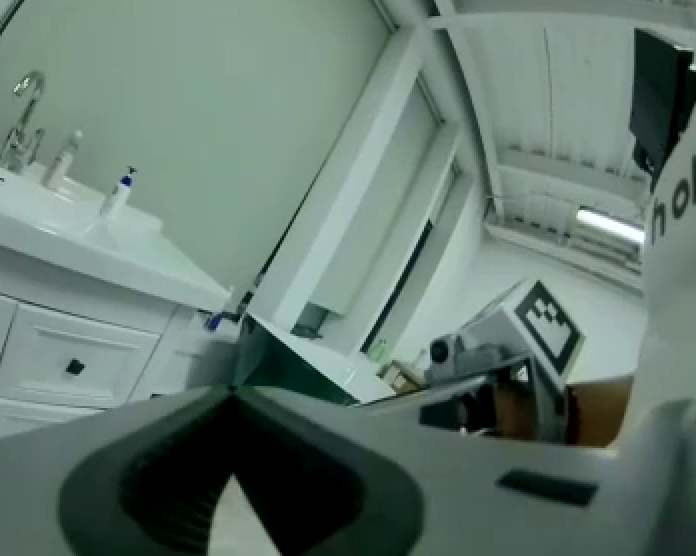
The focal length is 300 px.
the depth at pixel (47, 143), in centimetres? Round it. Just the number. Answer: 57
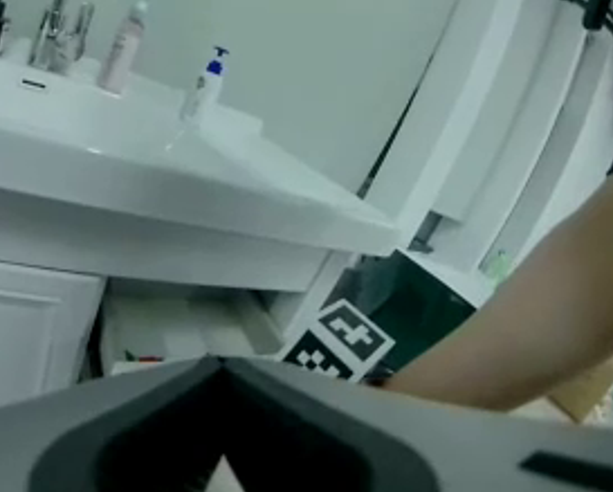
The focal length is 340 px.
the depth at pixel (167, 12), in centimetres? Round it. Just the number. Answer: 69
